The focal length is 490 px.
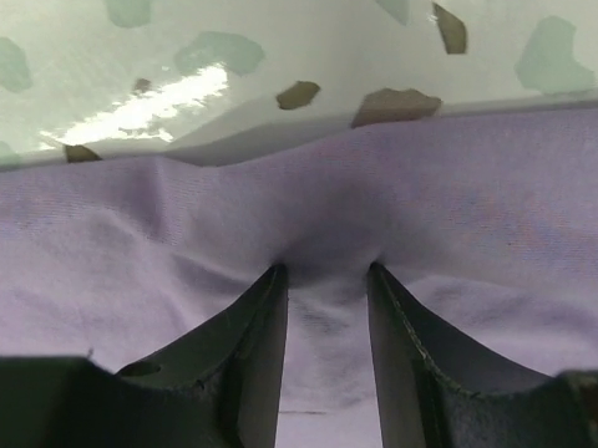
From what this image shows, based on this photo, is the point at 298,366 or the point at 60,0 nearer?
the point at 60,0

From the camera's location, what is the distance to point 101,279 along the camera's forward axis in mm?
152

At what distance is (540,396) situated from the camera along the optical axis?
3.5 cm

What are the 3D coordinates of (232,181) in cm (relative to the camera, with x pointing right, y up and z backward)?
(-1.7, 1.1, -12.8)

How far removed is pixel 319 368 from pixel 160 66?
0.394 ft

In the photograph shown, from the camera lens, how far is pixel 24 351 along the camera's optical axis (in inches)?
7.00

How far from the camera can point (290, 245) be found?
0.460ft

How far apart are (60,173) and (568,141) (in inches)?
5.02

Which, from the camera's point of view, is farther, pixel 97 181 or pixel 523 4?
pixel 97 181

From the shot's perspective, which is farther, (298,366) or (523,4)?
(298,366)

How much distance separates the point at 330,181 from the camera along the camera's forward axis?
12.6cm

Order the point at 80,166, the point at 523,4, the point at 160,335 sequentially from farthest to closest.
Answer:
the point at 160,335
the point at 80,166
the point at 523,4

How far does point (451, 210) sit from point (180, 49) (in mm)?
77

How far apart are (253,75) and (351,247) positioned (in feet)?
0.182

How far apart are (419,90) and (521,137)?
1.12 inches

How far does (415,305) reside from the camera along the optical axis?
106 mm

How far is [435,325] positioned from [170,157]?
76 millimetres

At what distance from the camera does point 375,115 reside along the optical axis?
115 mm

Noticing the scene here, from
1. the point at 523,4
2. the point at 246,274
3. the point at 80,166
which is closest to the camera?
the point at 523,4

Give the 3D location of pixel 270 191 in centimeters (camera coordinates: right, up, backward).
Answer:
(-0.7, 0.9, -12.9)

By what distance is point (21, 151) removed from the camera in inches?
4.98

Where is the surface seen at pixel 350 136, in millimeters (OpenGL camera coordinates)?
(13, 21, -118)

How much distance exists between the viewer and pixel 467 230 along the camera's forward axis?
130mm
